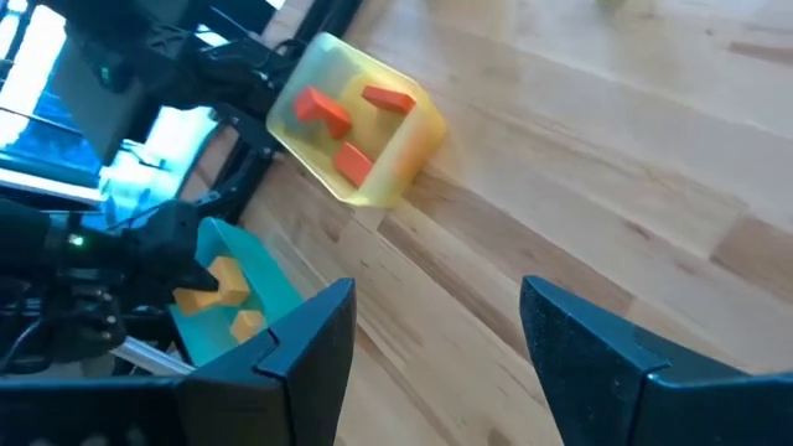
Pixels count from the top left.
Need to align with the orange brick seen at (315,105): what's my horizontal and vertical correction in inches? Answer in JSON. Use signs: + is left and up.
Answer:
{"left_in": 4.2, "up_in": 0.9}
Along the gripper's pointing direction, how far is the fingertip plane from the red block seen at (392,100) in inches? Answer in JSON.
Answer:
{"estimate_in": 13.1}
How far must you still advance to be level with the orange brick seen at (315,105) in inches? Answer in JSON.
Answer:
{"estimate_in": 14.0}
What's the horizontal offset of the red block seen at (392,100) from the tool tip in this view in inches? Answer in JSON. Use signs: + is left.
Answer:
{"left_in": 0.9}
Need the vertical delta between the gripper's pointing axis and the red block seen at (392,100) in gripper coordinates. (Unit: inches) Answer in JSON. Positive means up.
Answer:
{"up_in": 1.1}
